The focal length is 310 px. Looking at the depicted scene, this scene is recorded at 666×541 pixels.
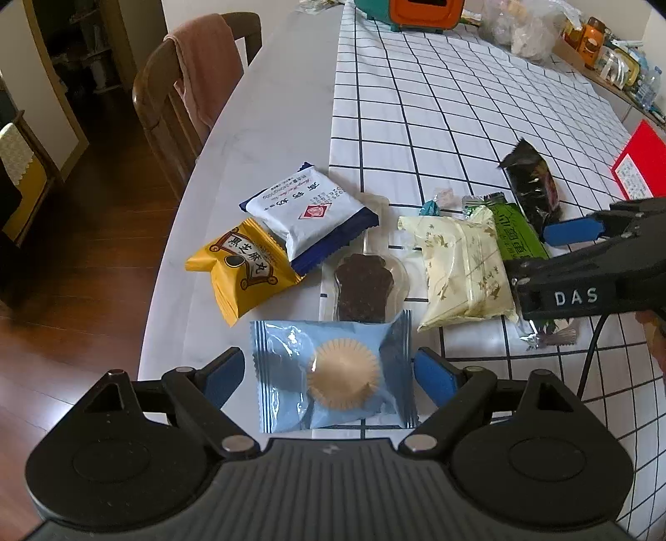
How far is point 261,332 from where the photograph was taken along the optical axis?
0.165 metres

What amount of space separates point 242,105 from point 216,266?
22.2 cm

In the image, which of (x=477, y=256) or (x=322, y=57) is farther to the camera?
(x=322, y=57)

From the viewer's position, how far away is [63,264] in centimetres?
105.0

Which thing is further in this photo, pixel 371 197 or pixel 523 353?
pixel 371 197

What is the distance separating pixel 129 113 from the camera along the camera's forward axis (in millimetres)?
1649

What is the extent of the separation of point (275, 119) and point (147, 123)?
0.221 meters

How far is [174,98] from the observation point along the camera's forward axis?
44.7 cm

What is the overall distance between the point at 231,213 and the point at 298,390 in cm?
13.8

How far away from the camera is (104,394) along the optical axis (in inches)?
2.77

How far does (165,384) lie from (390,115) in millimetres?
309

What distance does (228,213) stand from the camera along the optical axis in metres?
0.220

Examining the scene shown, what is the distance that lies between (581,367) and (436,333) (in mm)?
125

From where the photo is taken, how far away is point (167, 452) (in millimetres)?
51

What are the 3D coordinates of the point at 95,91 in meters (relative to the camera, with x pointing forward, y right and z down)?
(1.885, -2.203, -1.744)

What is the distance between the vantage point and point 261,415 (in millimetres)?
153

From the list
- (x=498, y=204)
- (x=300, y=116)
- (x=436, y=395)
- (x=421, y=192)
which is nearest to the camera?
(x=436, y=395)

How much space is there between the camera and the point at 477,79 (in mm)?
365

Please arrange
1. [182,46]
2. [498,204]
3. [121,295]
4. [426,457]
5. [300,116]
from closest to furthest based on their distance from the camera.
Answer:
1. [426,457]
2. [498,204]
3. [300,116]
4. [182,46]
5. [121,295]

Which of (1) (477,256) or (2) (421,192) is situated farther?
(2) (421,192)

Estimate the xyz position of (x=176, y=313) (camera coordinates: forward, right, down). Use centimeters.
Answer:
(18.1, -9.8, 2.3)

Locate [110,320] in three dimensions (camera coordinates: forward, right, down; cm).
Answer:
(96.0, -83.0, 16.1)

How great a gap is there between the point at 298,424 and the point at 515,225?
0.642 feet
